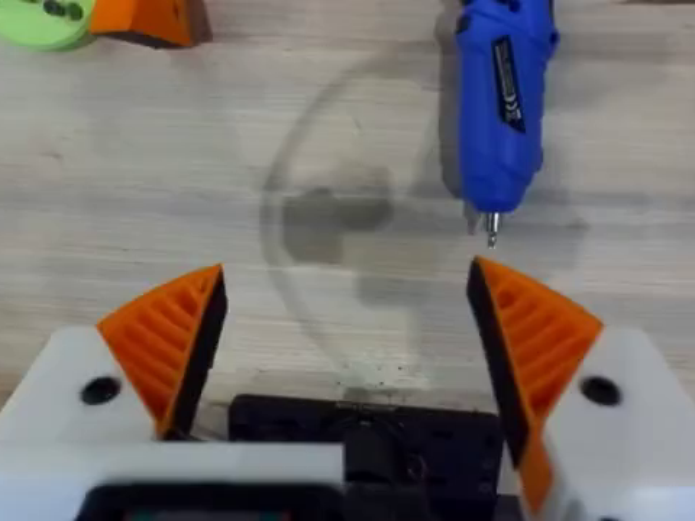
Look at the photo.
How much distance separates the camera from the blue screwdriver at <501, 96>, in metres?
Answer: Approximately 0.287 metres
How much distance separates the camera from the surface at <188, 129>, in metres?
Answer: Approximately 0.340 metres
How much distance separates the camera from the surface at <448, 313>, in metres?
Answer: Approximately 0.369 metres
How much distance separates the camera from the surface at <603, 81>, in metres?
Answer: Approximately 0.324 metres
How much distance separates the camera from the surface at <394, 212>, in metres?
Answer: Approximately 0.350 metres
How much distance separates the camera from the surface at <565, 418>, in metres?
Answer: Approximately 0.112 metres
